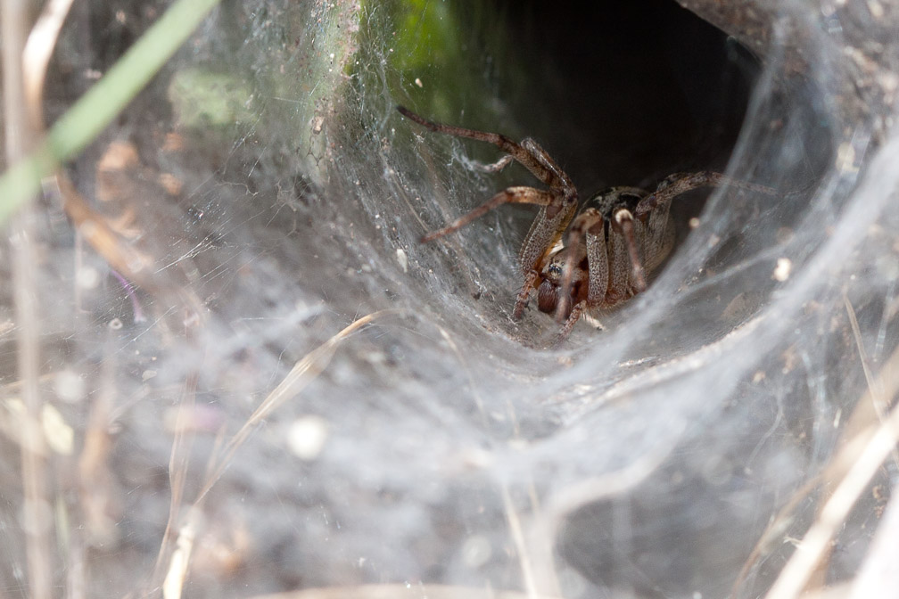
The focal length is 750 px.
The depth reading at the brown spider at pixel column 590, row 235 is 0.070 m.
